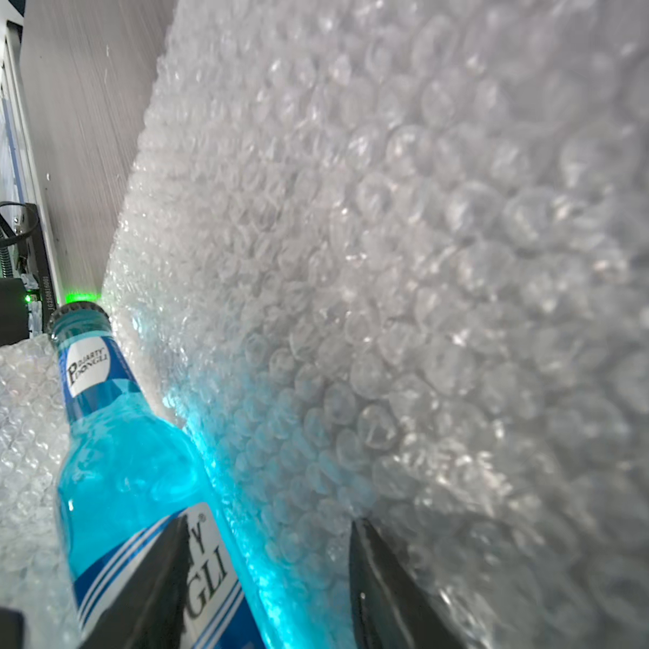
- Would cropping away the left half of this picture keep the part of the bubble wrap at pixel (457, 287) in view?
= yes
- Suppose the bubble wrap at pixel (457, 287) gets bumped rightward in the photo. Does that move it toward the centre?
= no
- If this image were spun half a turn, would the gripper appear right of the bottle at pixel (133, 478)?
= no
- The bottle at pixel (133, 478) would fall on which page of a book spread, right or left, if the image is printed as-is?
= left
